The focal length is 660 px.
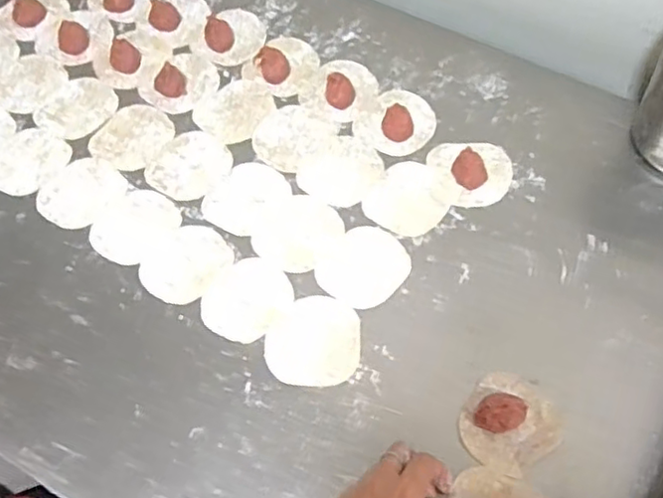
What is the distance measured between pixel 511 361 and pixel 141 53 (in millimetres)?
511

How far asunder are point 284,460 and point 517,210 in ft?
1.032

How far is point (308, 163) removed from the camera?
661 millimetres

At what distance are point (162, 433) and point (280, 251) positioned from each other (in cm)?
18.9

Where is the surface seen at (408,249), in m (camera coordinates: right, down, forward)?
(0.071, 0.000, 0.604)

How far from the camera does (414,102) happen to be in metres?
0.694

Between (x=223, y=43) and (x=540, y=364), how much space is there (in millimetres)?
476

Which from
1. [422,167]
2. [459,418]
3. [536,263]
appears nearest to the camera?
[459,418]

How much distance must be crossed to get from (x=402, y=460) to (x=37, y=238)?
400 mm

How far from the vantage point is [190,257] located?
0.610 meters

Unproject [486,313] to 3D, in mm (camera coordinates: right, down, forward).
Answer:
(136, 57, 569)

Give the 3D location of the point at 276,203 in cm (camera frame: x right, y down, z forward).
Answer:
(-5.2, -4.4, 63.9)

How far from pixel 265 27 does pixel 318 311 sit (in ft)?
1.169

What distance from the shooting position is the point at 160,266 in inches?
23.96

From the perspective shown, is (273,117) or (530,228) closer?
(530,228)

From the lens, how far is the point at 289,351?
56.0cm

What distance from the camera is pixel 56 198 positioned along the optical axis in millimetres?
655

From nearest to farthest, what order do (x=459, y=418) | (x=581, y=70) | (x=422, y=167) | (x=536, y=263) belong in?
1. (x=459, y=418)
2. (x=536, y=263)
3. (x=422, y=167)
4. (x=581, y=70)

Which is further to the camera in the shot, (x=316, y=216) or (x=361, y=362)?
(x=316, y=216)

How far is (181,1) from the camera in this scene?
0.775 m

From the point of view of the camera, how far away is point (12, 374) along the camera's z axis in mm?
564

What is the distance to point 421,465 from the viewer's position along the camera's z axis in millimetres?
458

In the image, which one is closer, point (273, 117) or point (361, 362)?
point (361, 362)
